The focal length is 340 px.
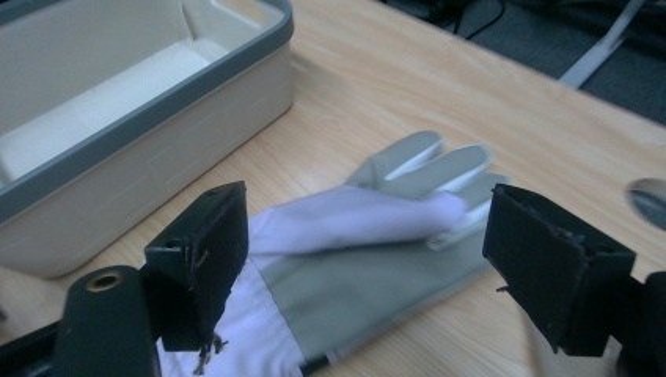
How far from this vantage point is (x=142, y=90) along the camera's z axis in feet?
1.111

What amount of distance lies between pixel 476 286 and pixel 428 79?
0.691ft

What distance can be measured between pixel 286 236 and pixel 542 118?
25.8 cm

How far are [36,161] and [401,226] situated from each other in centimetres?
31.2

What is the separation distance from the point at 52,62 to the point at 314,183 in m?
0.263

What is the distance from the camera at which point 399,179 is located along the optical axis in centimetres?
25.1

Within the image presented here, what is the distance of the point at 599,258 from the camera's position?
63 mm

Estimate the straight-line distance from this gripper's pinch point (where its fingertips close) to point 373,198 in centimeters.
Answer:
10.8

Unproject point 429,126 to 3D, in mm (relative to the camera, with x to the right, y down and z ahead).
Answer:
(87, -55, 305)

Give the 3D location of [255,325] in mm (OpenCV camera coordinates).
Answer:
(-44, 79, 195)

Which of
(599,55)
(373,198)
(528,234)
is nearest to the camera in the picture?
(528,234)

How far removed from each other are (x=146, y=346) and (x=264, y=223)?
6.51 inches

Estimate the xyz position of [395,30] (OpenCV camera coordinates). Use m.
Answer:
(0.072, -0.181, 0.391)

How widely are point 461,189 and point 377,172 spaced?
0.200ft

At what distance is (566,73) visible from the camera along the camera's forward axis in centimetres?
129.1

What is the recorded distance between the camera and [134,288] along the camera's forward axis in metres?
0.062

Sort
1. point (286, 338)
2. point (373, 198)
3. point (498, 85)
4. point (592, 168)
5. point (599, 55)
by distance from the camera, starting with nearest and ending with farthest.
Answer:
point (286, 338) < point (373, 198) < point (592, 168) < point (498, 85) < point (599, 55)

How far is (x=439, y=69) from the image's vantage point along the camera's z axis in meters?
0.350

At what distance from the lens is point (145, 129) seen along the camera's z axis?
203 millimetres

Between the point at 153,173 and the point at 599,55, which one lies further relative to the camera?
the point at 599,55

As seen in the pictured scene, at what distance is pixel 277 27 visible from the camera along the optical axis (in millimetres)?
240

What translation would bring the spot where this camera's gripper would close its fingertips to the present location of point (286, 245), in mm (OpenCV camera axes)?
(-37, 28, 95)

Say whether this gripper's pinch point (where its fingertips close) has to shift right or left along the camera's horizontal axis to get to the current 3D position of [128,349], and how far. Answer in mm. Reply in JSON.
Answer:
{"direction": "left", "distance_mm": 38}

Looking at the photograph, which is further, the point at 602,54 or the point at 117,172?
the point at 602,54

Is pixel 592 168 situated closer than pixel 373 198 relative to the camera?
No

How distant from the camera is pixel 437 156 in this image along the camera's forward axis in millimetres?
271

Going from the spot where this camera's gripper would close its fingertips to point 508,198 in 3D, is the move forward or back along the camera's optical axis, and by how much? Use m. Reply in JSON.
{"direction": "back", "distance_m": 0.025}
